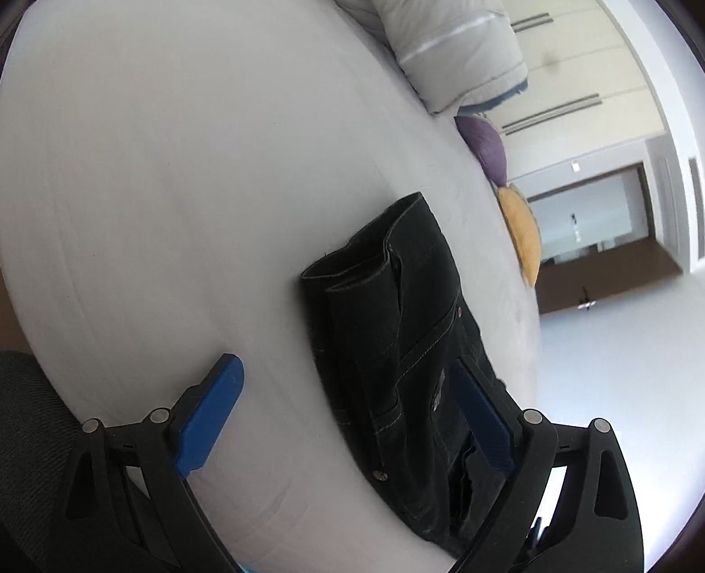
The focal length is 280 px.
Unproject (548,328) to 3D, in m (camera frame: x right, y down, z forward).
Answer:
(1.795, 0.383, 2.091)

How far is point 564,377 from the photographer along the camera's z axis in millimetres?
1582

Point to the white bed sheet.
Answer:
[173, 170]

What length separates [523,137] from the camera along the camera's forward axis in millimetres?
1917

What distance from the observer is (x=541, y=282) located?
101.53 inches

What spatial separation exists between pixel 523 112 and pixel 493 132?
63.87 inches

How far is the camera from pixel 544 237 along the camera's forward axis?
3.103 m

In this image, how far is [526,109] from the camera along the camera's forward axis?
1.733m

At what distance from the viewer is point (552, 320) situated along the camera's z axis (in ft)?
6.963

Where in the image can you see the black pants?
(399,333)

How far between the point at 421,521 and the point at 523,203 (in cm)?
129.9

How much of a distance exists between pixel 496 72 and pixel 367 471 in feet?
2.192

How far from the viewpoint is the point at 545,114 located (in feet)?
5.390

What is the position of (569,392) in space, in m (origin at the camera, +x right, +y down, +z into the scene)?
(1.560, 0.757, 1.450)

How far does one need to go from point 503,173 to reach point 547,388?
1602 millimetres

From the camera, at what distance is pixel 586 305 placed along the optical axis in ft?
6.320
